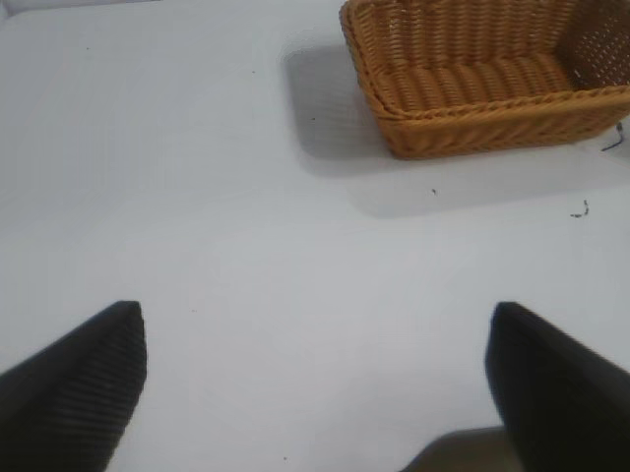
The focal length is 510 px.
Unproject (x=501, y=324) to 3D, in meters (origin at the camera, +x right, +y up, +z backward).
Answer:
(0.041, -0.023, -0.115)

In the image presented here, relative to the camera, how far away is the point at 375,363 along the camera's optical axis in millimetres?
340

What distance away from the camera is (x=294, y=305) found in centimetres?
36.7

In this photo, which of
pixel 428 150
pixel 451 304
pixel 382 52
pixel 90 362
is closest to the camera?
pixel 90 362

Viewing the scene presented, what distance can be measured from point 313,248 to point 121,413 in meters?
0.288

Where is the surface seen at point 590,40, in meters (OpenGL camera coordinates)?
(0.259, 0.176, -0.495)

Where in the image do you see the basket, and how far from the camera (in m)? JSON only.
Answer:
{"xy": [472, 88], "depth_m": 0.497}

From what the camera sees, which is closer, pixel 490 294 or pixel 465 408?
pixel 465 408

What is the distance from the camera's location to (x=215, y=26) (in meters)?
0.570

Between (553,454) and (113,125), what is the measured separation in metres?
0.472

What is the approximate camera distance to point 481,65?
0.520 metres

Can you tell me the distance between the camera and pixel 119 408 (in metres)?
0.109

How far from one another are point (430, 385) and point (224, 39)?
41.8 cm

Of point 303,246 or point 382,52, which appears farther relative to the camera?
point 382,52

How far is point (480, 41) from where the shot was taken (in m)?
0.511

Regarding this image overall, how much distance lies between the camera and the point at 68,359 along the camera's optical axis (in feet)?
0.301

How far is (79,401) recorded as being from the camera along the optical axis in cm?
9.3

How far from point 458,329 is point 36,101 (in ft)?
1.456
